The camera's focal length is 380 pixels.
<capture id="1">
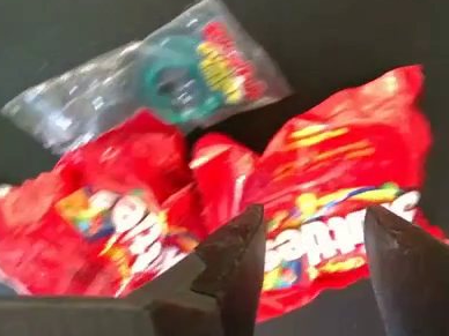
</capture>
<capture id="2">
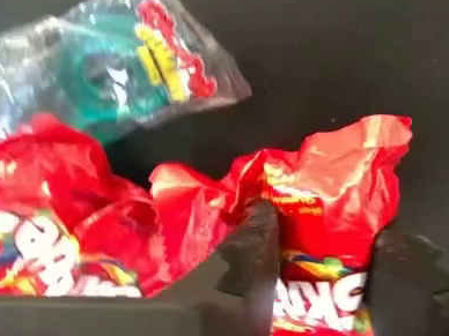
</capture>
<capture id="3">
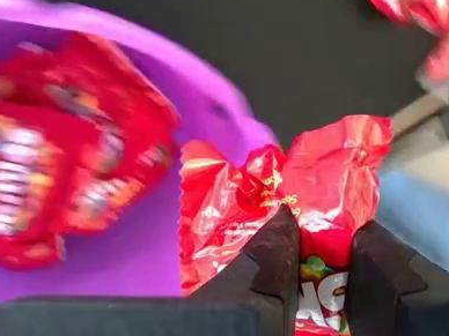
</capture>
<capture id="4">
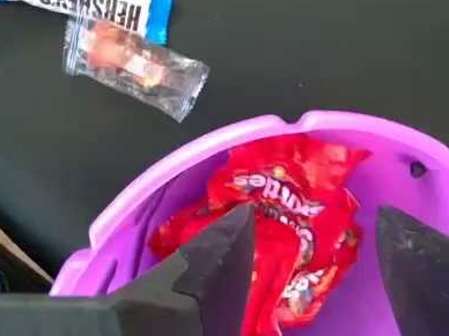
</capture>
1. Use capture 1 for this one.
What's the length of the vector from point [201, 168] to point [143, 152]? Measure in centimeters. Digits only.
1.7
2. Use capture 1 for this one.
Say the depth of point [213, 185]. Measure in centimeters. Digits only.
11.2
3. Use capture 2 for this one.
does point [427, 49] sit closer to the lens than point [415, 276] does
No.
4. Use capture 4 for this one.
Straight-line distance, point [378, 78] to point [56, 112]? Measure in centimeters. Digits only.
20.1
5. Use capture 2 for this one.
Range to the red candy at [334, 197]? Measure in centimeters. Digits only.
8.0
